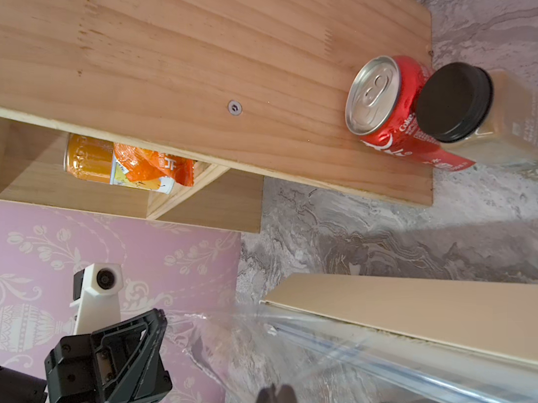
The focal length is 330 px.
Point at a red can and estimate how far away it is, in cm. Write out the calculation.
Position in the image: (391, 79)
Opposite edges: (370, 61), (419, 161)
Size in pixels = √((419 − 370)² + (161 − 61)²) = 111 px
True size ≈ 8.2 cm
Distance = focal length × true size / size in pixels = 330 × 8.2 / 111 = 24.4 cm
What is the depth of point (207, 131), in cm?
22.3
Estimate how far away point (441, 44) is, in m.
0.34
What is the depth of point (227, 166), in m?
0.25
